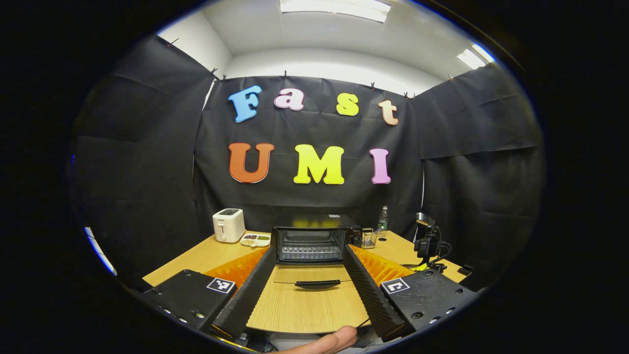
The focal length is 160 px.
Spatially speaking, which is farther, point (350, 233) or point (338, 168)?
point (338, 168)

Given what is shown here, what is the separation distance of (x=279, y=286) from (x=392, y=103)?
5.187 feet

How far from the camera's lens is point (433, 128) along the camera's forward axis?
3.097 feet

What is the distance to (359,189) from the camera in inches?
41.73

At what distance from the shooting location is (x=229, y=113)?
0.961m

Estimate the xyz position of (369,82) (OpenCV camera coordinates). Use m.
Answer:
(0.524, -1.027, 1.114)

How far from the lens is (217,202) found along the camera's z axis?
95.1cm

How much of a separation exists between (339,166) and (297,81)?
870 millimetres

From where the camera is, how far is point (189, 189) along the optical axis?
83.2 cm

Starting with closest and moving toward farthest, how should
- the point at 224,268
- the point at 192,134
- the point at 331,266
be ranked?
the point at 224,268 → the point at 331,266 → the point at 192,134

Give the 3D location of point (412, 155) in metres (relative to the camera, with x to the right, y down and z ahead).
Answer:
(0.835, -0.240, 1.114)

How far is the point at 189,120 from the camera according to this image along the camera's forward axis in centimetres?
74.6

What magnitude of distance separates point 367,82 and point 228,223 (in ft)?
5.326

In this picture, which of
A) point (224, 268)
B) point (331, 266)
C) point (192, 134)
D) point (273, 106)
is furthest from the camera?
point (273, 106)

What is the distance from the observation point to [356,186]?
3.475 feet

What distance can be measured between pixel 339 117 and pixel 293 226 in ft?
3.072

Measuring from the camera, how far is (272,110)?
1018mm

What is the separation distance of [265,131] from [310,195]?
23.55 inches

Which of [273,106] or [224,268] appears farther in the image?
[273,106]

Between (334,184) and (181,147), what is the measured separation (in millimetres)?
1083

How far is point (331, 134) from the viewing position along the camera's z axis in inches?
42.02

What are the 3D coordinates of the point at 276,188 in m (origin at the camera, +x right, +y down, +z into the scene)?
(-0.238, 0.054, 1.009)

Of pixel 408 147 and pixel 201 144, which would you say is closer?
pixel 201 144
